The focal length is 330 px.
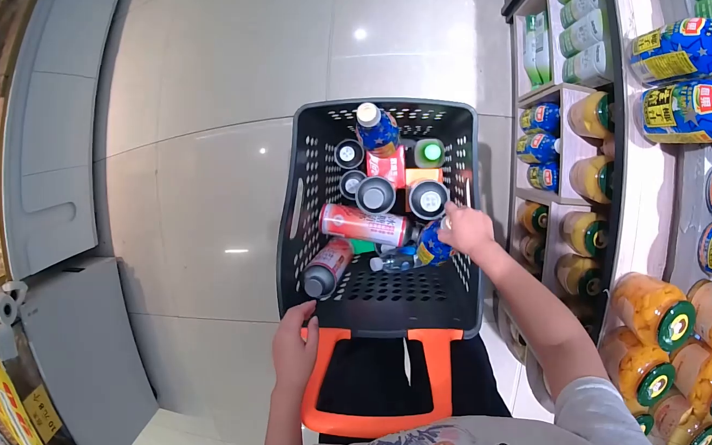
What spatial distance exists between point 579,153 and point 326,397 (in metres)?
0.76

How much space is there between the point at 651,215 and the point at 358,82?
1.01m

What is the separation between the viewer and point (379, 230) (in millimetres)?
803

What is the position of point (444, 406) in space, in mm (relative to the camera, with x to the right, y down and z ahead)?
(118, 261, 408)

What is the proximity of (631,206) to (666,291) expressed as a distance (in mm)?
159

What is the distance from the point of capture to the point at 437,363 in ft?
1.60

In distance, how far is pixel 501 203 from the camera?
1.12m

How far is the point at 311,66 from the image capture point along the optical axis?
117.6 centimetres

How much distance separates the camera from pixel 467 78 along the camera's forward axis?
42.46 inches

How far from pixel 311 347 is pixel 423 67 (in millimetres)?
1023

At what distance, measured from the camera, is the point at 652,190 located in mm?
394

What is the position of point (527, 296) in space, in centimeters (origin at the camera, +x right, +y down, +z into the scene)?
(21.6, 9.1, 37.2)

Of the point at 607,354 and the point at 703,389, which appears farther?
the point at 607,354

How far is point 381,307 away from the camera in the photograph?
66.5 centimetres

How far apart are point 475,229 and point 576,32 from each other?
0.56m

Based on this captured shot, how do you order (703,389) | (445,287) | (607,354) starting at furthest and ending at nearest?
(445,287), (607,354), (703,389)

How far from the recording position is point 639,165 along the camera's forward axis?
1.284 ft

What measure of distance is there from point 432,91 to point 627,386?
1.05 metres

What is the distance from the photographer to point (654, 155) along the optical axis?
0.39 meters

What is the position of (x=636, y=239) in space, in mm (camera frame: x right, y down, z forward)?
(463, 11, 410)

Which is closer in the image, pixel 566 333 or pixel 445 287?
pixel 566 333

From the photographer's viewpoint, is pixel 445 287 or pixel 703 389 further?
pixel 445 287

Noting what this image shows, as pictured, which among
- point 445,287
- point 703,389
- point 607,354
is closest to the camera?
point 703,389
